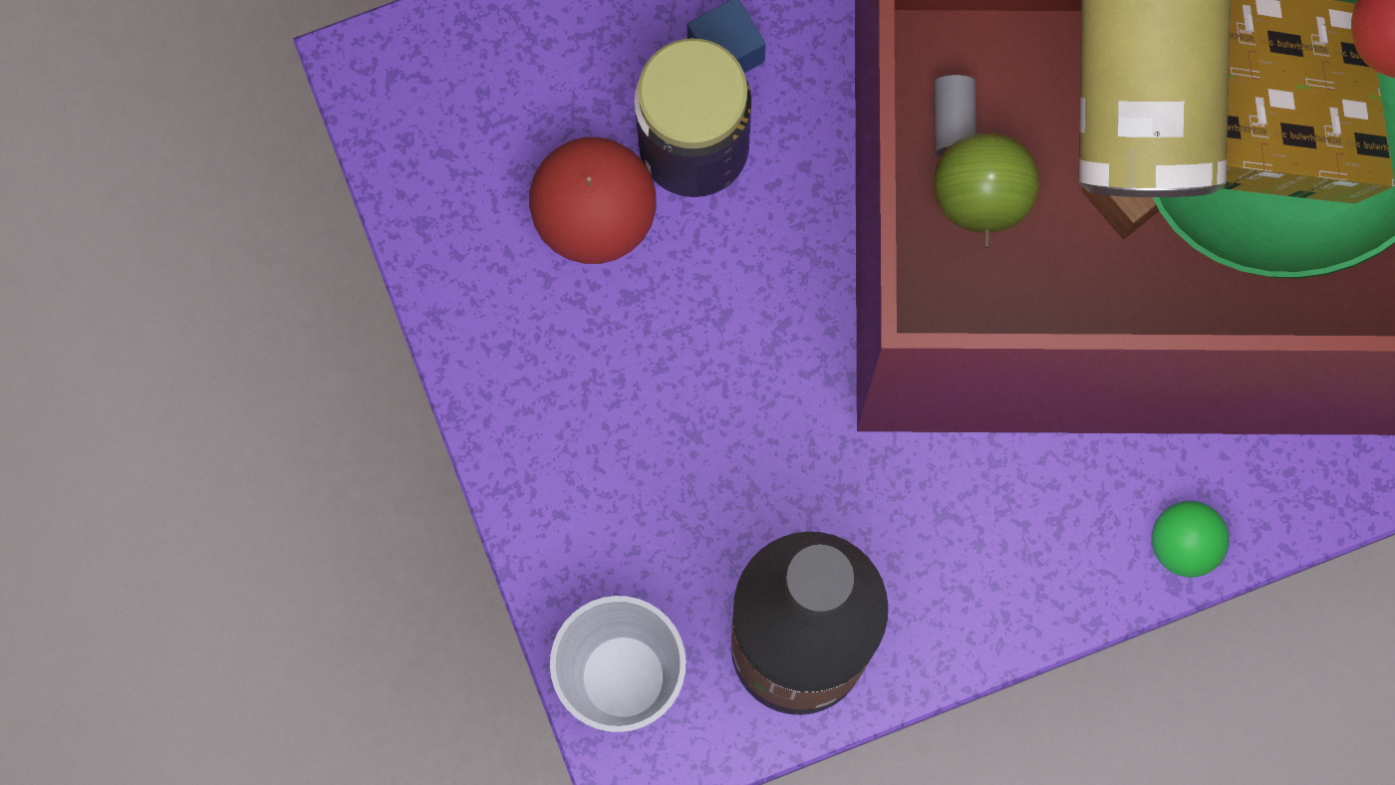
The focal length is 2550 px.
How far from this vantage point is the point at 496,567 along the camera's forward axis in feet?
4.725

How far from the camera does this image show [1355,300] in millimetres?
1465

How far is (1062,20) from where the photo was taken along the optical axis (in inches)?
59.06

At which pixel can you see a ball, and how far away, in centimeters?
(1190,539), 139.8 centimeters

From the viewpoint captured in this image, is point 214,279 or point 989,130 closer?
point 989,130

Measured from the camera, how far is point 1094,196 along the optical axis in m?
1.464

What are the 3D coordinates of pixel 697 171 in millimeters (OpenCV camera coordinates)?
(0, -124, 1426)

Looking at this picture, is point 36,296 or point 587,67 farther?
point 36,296

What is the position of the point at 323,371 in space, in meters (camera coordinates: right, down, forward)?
(-0.314, -0.018, 2.139)

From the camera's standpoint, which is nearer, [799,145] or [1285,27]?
[1285,27]

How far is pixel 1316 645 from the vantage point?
208.7 cm

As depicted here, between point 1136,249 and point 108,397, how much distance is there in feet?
3.292

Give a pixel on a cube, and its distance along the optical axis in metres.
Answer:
(730,33), 1.468 metres

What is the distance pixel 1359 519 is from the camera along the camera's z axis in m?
1.443

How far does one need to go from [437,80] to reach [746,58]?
0.601ft

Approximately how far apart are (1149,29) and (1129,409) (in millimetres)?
231

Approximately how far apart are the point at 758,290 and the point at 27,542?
890 mm

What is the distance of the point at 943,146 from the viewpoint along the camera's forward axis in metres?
1.463

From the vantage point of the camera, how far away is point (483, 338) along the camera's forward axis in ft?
4.813
